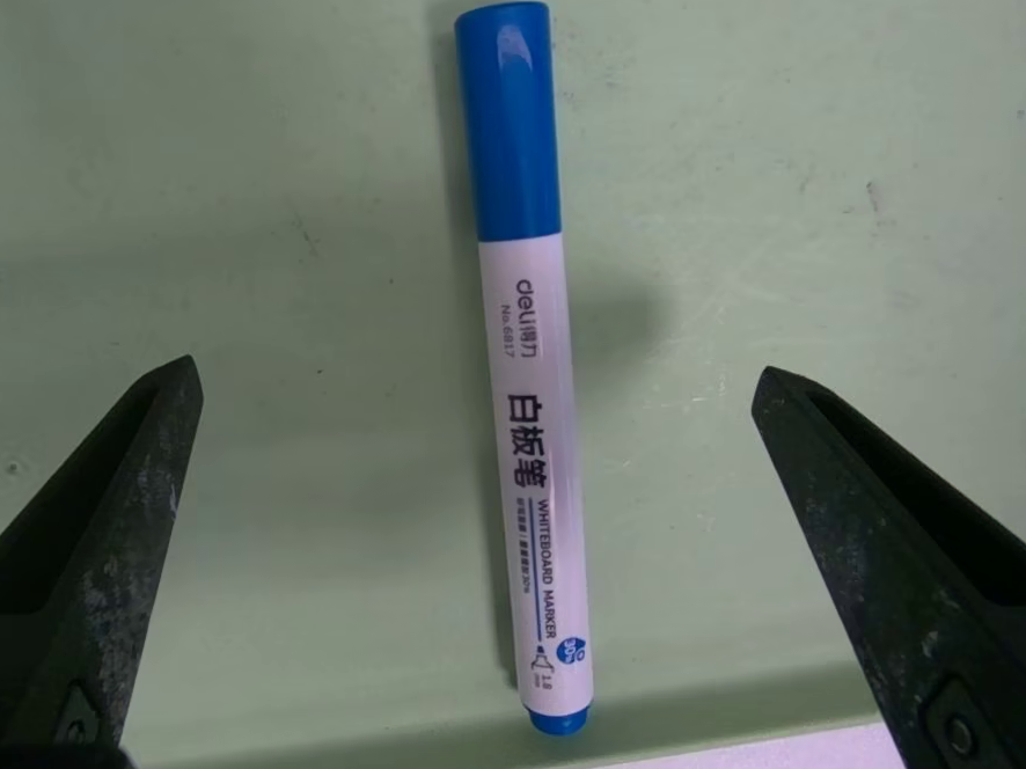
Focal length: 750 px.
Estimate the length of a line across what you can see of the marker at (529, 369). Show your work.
Actual size ≈ 1.5 cm
Opposite edges: (491, 372), (570, 366)
Size in the image = √((570 - 491)² + (372 - 366)²) = 79 px
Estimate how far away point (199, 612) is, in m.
0.166
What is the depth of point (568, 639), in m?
0.154
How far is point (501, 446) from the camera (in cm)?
14.6
